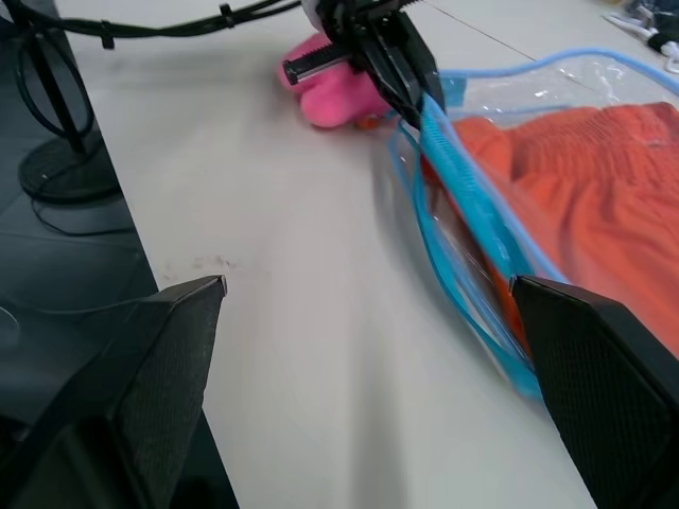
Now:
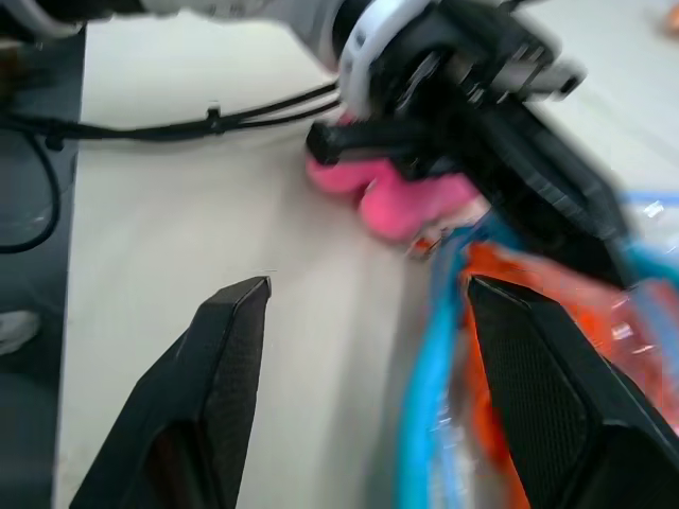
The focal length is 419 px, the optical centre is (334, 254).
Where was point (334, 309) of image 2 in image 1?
[309, 180]
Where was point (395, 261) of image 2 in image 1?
[348, 147]
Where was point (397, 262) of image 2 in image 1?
[349, 148]
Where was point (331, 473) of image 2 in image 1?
[325, 264]
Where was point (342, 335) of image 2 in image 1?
[317, 194]
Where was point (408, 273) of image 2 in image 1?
[359, 153]
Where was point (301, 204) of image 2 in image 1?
[271, 117]
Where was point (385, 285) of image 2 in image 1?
[343, 163]
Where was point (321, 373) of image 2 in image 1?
[307, 216]
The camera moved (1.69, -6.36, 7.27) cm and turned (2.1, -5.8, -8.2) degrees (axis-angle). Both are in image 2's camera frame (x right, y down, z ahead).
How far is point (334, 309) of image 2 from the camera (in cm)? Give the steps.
Match in image 1: (309, 180)
Lens distortion: small
Without the rotation = (309, 180) rotated by (-2.1, 5.8, 8.2) degrees = (361, 196)
Disparity in y = 196 - 309 = -113 px
Pixels from centre = 196 - 254 = -58 px
Depth = (focal length × move down - pixels from centre × move ahead) / disparity = (419 × (-6.36) - (-58) × 7.27) / (-113) = (-2664.84 - (-421.66)) / (-113) = -2243.18 / (-113) = 19.9 cm
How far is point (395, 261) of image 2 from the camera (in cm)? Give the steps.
Match in image 1: (348, 147)
Lens distortion: small
Without the rotation = (348, 147) rotated by (-2.1, 5.8, 8.2) degrees = (404, 168)
Disparity in y = 168 - 261 = -93 px
Pixels from centre = 168 - 254 = -86 px
Depth = (focal length × move down - pixels from centre × move ahead) / disparity = (419 × (-6.36) - (-86) × 7.27) / (-93) = (-2664.84 - (-625.22)) / (-93) = -2039.62 / (-93) = 21.9 cm
